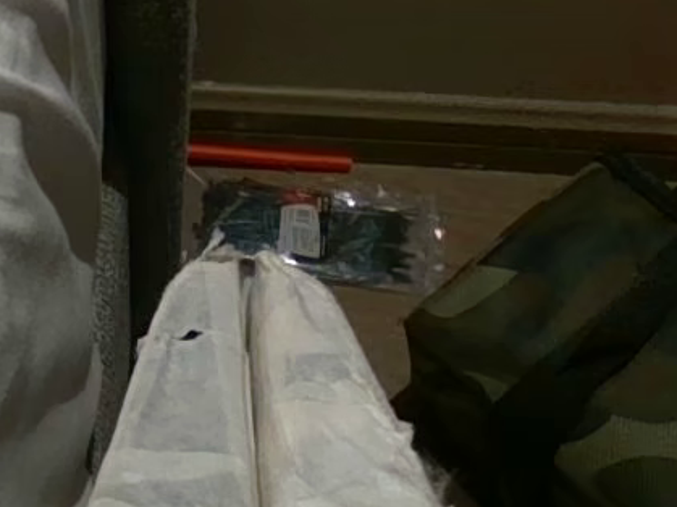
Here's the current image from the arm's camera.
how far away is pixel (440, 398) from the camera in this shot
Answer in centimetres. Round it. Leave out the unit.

70

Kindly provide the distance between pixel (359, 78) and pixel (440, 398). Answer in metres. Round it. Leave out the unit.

0.32

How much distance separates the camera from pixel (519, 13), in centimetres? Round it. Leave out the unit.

85

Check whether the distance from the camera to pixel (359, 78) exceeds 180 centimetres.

No

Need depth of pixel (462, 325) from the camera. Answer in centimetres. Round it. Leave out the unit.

67

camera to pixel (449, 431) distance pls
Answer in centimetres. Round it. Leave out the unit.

73

